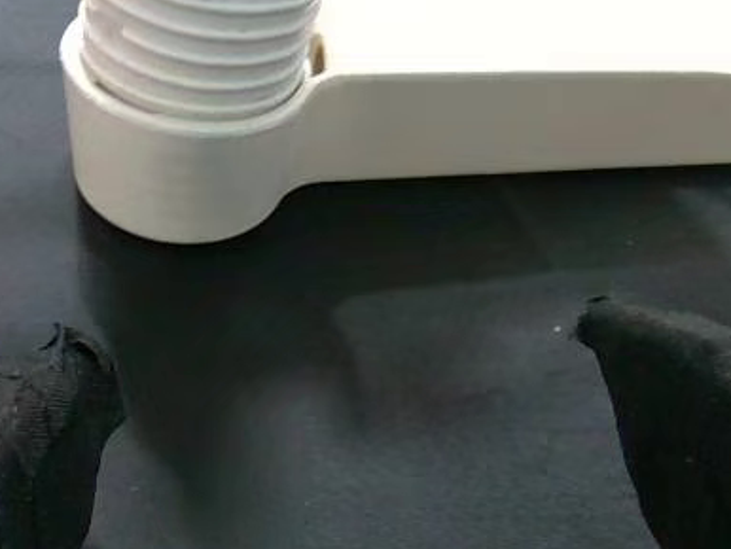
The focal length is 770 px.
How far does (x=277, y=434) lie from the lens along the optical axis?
15.0cm

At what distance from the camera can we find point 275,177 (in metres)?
0.179

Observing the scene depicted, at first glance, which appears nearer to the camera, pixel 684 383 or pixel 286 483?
pixel 684 383

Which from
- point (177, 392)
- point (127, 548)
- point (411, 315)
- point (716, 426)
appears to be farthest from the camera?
point (411, 315)

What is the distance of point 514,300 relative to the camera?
0.630 feet

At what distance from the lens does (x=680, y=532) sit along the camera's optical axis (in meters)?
0.085

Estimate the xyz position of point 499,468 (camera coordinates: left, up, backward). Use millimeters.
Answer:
(-26, -39, -156)

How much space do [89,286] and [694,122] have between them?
17.6cm

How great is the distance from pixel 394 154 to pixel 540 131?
0.141ft

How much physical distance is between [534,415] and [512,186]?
3.15 inches

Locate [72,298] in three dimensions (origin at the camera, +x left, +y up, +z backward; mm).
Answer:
(61, -5, -157)

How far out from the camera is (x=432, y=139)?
0.659 feet

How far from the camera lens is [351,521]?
14.0cm

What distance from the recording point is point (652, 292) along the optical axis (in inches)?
8.21

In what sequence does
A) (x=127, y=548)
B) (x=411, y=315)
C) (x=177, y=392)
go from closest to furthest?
(x=127, y=548) < (x=177, y=392) < (x=411, y=315)

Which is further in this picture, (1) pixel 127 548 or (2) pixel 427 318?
(2) pixel 427 318

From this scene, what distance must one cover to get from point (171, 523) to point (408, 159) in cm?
11.2

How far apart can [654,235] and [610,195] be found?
0.018 m

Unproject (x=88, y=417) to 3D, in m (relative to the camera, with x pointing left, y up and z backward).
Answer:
(0.032, -0.017, -0.089)

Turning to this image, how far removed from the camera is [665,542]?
0.292ft

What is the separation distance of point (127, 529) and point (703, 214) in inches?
7.47

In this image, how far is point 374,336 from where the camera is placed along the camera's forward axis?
174mm

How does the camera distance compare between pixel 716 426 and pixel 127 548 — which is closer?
pixel 716 426
